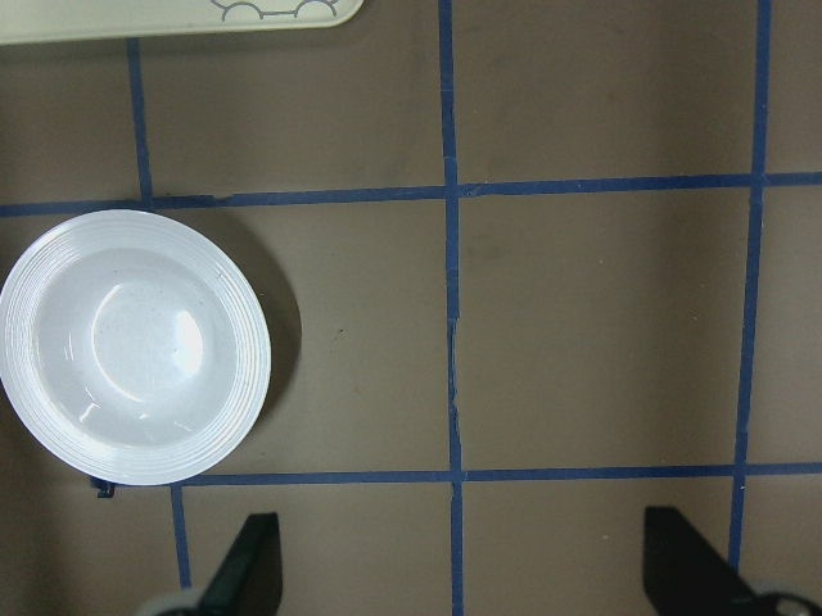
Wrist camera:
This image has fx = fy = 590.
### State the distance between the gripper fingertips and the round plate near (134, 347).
About 414 mm.

